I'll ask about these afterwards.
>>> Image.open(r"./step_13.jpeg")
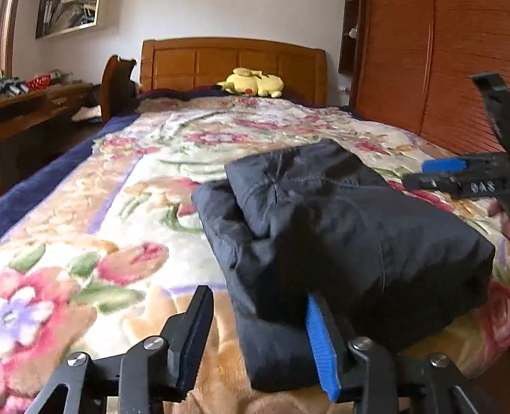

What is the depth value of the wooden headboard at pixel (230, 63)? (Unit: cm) 174.3 centimeters
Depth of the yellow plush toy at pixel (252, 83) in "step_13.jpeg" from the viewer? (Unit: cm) 164.6 centimeters
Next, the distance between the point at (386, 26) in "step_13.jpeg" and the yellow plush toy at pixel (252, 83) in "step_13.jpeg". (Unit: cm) 98.9 centimeters
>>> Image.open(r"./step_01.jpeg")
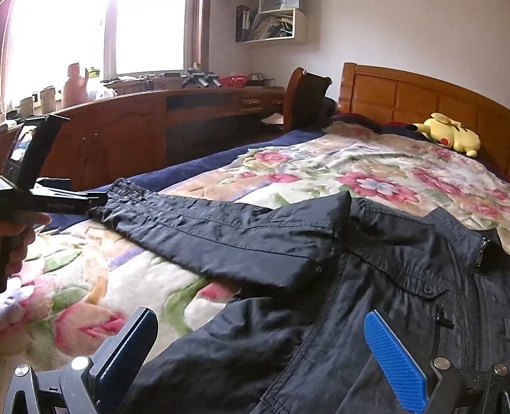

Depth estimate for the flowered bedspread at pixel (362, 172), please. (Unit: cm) 66.5 centimeters
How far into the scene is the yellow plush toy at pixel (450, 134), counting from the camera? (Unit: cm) 107.4 centimeters
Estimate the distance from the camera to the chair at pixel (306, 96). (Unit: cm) 122.8 centimeters
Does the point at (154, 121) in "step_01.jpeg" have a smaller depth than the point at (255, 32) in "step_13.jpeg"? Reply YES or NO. YES
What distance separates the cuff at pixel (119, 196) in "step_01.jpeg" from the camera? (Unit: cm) 42.8 centimeters
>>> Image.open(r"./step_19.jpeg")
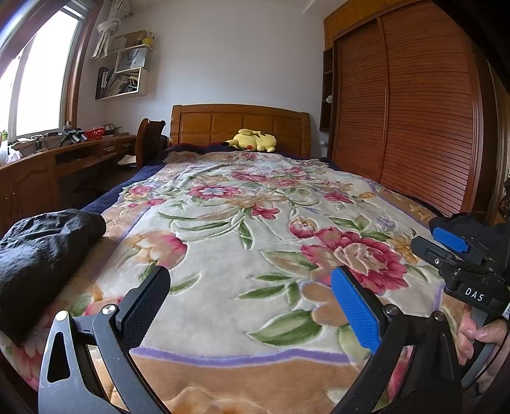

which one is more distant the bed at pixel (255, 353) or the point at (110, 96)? the point at (110, 96)
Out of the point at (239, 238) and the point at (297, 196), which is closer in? the point at (239, 238)
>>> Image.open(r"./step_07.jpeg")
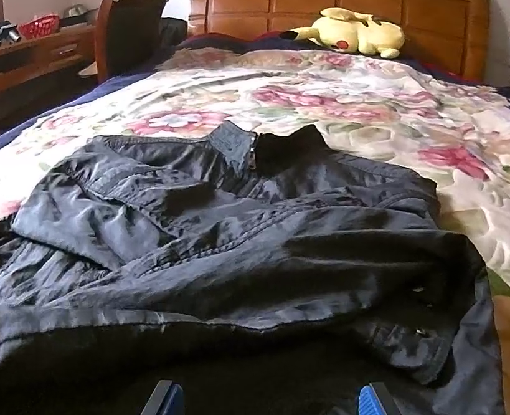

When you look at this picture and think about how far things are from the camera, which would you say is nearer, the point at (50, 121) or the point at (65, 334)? the point at (65, 334)
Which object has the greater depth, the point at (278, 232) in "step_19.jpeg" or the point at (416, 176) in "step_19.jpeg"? the point at (416, 176) in "step_19.jpeg"
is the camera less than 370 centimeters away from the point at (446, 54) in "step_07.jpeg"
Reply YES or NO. YES
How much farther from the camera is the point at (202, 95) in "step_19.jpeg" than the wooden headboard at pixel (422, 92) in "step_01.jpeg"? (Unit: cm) 40.9 centimeters
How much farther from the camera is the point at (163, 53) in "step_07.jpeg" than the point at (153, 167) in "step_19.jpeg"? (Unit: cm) 47.2 centimeters
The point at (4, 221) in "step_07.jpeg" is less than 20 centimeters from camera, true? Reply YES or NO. NO
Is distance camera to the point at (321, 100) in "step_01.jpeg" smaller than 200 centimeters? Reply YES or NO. YES
